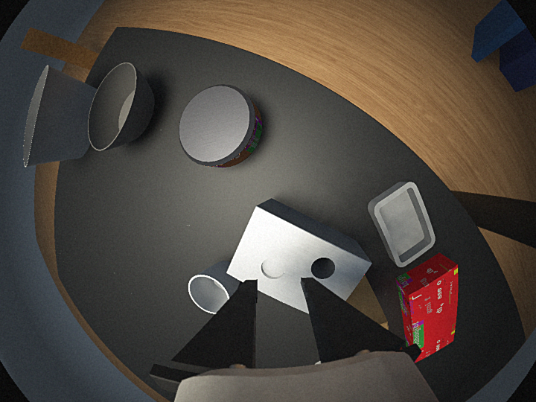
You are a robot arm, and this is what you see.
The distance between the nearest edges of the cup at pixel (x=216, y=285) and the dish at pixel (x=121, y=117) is 18.6 cm.
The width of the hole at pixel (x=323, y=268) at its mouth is 1.9 cm.
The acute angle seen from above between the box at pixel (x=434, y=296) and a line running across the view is 64°.
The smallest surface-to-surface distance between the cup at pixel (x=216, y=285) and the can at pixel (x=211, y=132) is 10.4 cm.
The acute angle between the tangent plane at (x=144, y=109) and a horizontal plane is 68°.
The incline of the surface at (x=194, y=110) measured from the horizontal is 0°.
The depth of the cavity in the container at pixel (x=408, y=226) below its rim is 1.6 cm.
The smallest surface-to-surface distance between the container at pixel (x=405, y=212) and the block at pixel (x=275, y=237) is 2.6 cm.
